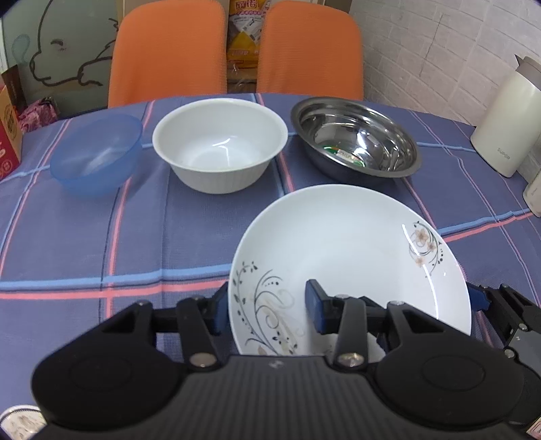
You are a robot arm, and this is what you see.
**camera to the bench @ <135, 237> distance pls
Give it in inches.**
6.8

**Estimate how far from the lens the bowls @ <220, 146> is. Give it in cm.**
24.0

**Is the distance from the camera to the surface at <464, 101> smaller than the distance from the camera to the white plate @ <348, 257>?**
No.

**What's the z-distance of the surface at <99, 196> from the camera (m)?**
0.189

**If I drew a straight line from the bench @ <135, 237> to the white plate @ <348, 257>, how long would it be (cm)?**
16.3

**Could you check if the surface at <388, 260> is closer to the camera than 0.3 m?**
Yes.

